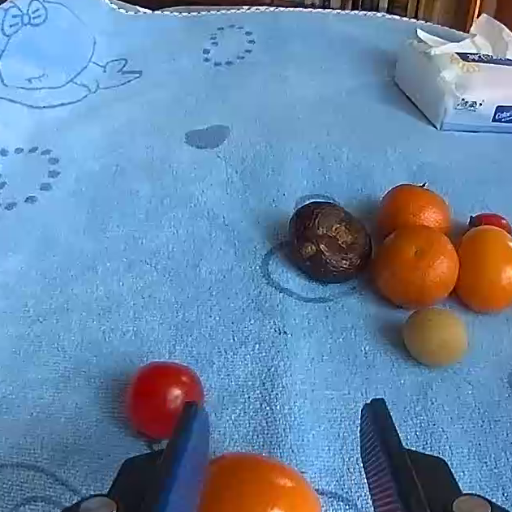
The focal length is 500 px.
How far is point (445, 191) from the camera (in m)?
0.301
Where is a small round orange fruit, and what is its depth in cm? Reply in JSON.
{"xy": [259, 510], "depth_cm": 12.9}
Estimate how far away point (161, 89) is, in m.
0.375
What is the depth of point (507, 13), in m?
1.201
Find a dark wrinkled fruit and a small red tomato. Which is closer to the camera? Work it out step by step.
Dark wrinkled fruit: pixel (327, 239), depth ≈ 23.3 cm
Small red tomato: pixel (160, 389), depth ≈ 16.5 cm
Comparison: 16.5 < 23.3
Answer: small red tomato
